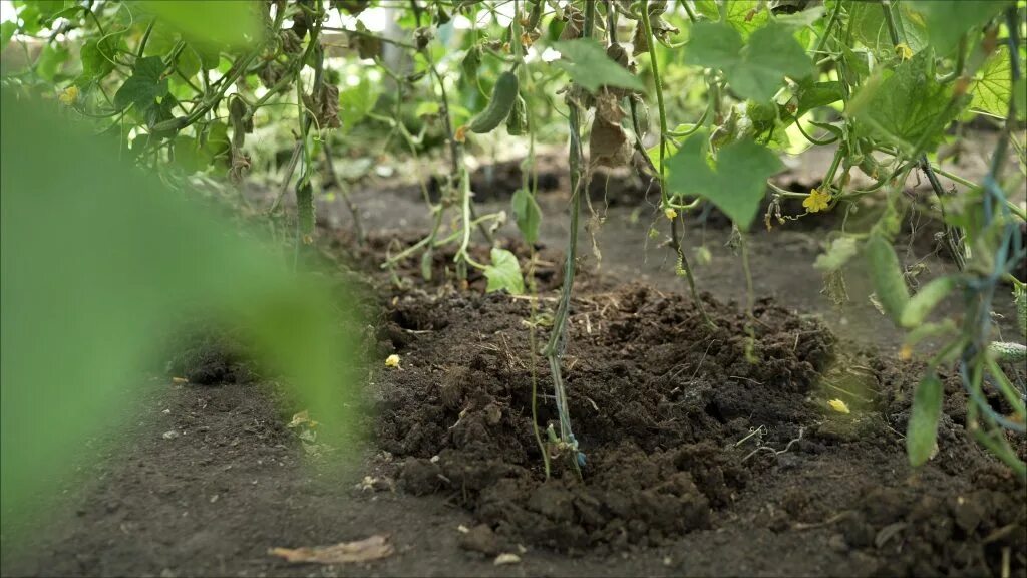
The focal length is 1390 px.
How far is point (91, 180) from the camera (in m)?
0.830
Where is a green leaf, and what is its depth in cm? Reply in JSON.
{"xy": [750, 57], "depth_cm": 121.0}
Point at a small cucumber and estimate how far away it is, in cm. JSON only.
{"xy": [925, 419], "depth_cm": 120.0}
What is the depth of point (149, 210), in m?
0.815
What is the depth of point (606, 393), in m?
1.534
